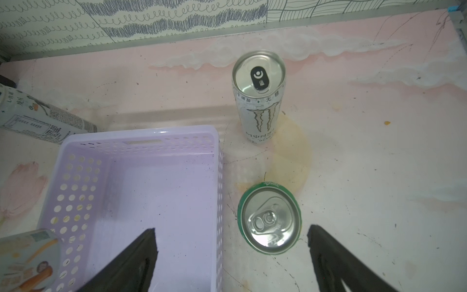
What depth does the camera see the green can @ (268,214) at?
Answer:
0.156 m
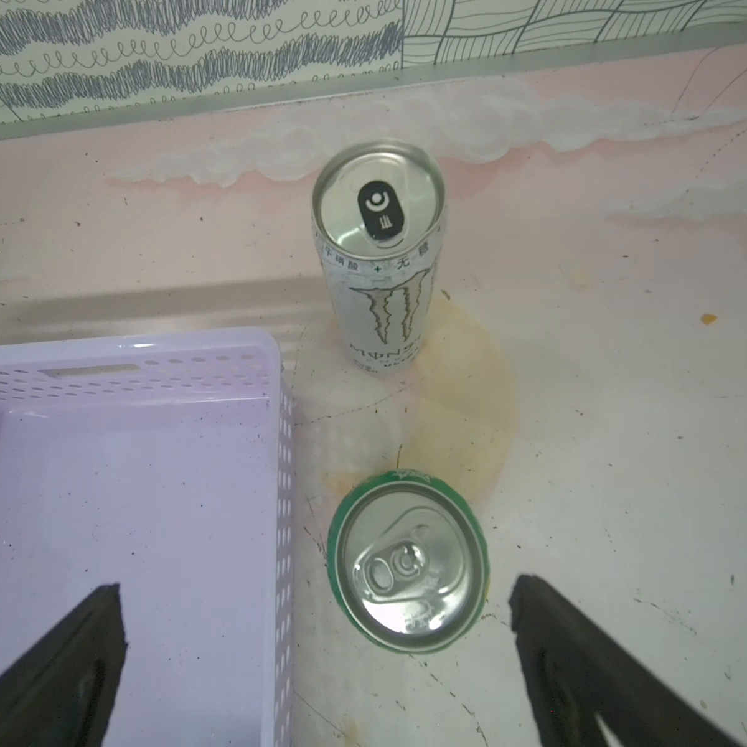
What depth does the camera see the basket @ (73,465) at?
Answer:
0.314 m
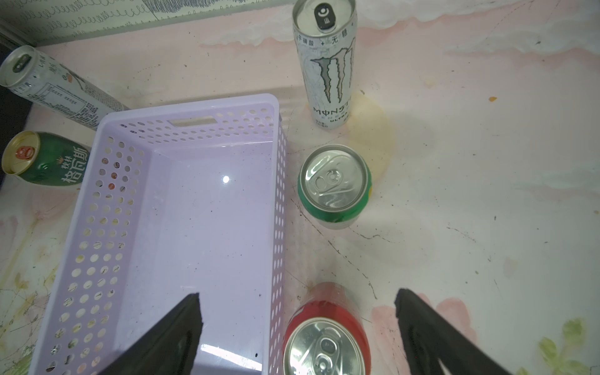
What depth does the camera see the red can @ (326,344) at?
Answer:
0.144 m
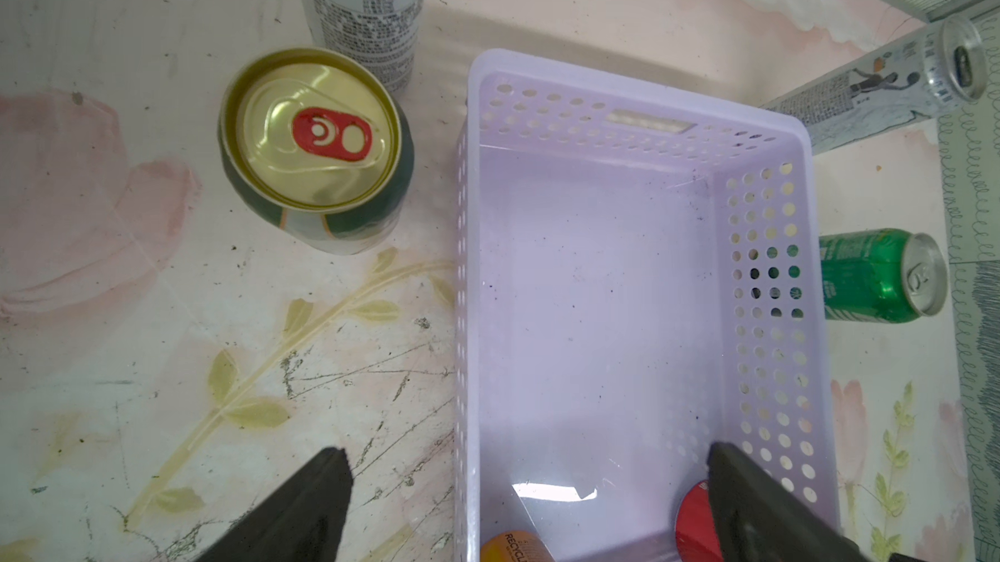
What depth does the camera see the basket @ (640,299) at?
Answer:
0.306 m
